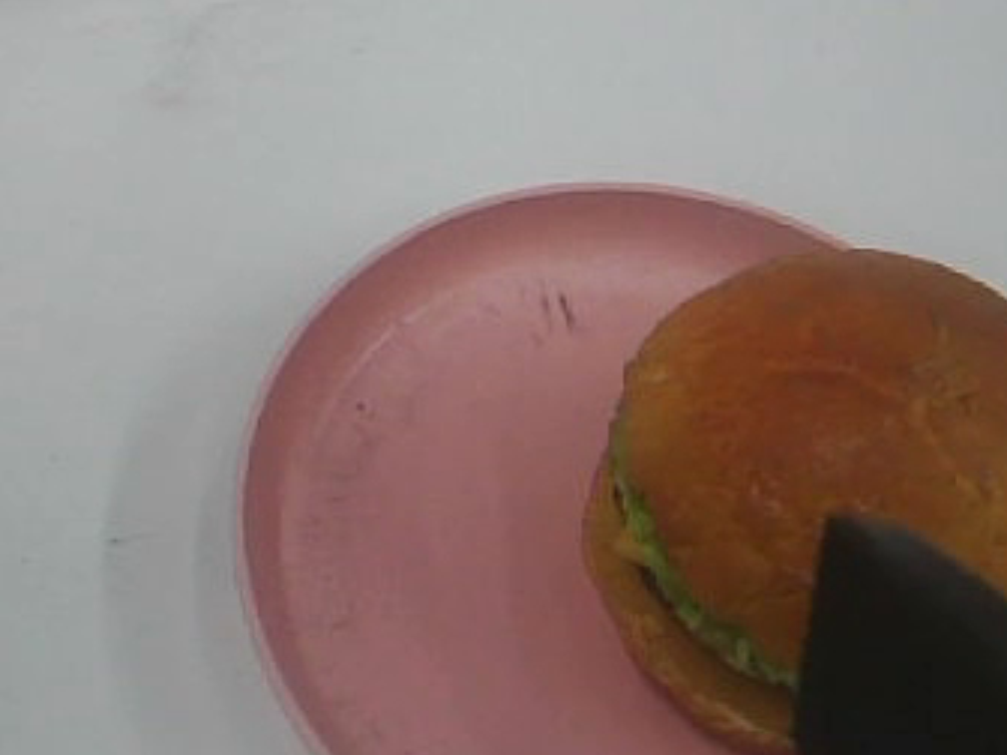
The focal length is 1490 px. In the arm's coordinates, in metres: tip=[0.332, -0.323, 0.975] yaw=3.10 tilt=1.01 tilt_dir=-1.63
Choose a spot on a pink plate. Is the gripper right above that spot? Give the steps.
Pink plate: pixel (412, 573)
Where the gripper would land: below the image
Offset right in the image: about 0.021 m
Offset up in the image: about 0.117 m
Image right, in the arm's axes = (cos(yaw), sin(yaw)) = (cos(3.10), sin(3.10)) = (-0.999, 0.042)
Image up, in the arm's axes = (-sin(yaw), cos(yaw)) = (-0.042, -0.999)
Move = offset right * image right + offset up * image up = 0.021 * (-0.999, 0.042) + 0.117 * (-0.042, -0.999) = (-0.026, -0.116) m
Target = tip + move = (0.332, -0.323) + (-0.026, -0.116) = (0.306, -0.439) m
Length of the move = sqrt((-0.026)^2 + (-0.116)^2) = 0.119 m
Lined up (within 0.02 m)? 0.119 >= 0.02, so no
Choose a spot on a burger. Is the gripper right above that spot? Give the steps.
Burger: pixel (864, 456)
Where the gripper would land: below the image
Offset right in the image: about 0.106 m
Offset up in the image: about 0.099 m
Image right, in the arm's axes = (cos(yaw), sin(yaw)) = (cos(3.10), sin(3.10)) = (-0.999, 0.042)
Image up, in the arm's axes = (-sin(yaw), cos(yaw)) = (-0.042, -0.999)
Move = offset right * image right + offset up * image up = 0.106 * (-0.999, 0.042) + 0.099 * (-0.042, -0.999) = (-0.110, -0.094) m
Target = tip + move = (0.332, -0.323) + (-0.110, -0.094) = (0.222, -0.417) m
Length of the move = sqrt((-0.110)^2 + (-0.094)^2) = 0.145 m
Lined up (within 0.02 m)? 0.145 >= 0.02, so no
